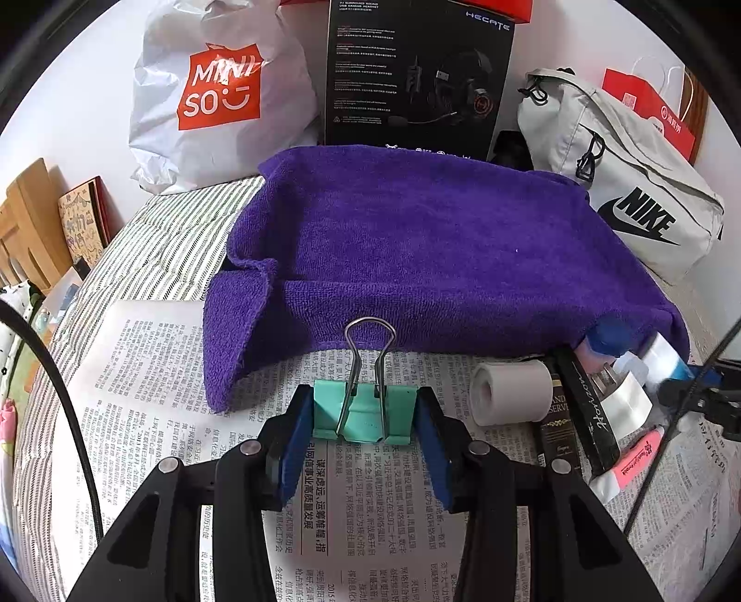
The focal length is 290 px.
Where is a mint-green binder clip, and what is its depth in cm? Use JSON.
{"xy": [366, 412], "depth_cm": 10.9}
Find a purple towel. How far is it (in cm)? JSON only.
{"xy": [477, 258], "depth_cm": 18.8}
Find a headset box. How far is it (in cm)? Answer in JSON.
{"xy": [430, 105], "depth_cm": 25.2}
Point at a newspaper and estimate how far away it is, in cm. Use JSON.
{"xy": [364, 529], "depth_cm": 8.8}
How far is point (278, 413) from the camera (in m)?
0.117
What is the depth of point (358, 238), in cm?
19.3
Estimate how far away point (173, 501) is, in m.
0.049
